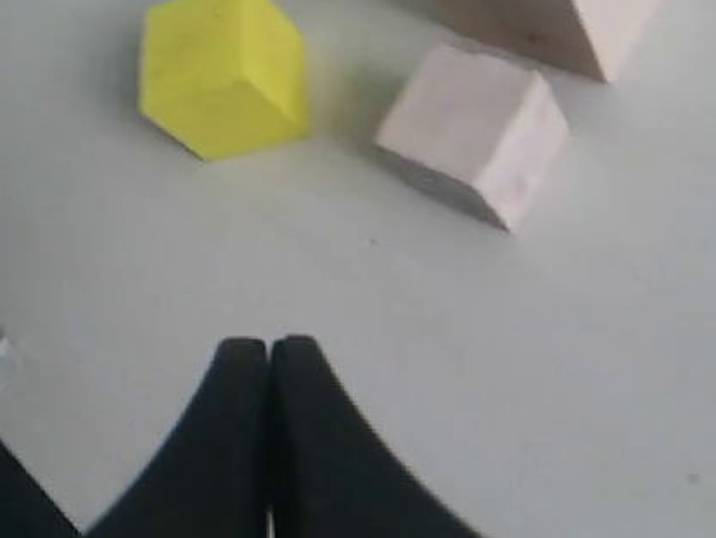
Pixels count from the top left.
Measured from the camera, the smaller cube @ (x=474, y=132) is 31.9 centimeters away.
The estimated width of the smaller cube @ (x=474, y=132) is 6.7 centimeters.
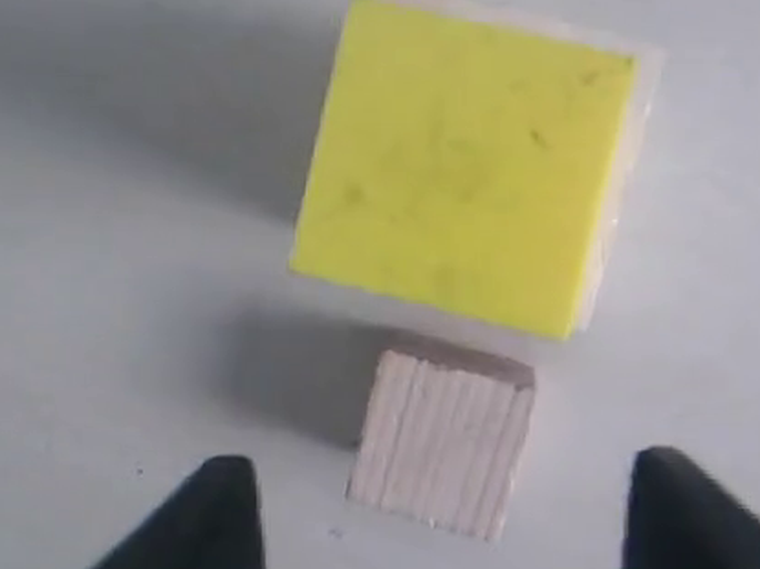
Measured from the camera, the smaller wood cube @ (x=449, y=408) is 27.3 centimeters away.
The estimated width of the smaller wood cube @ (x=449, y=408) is 4.8 centimeters.
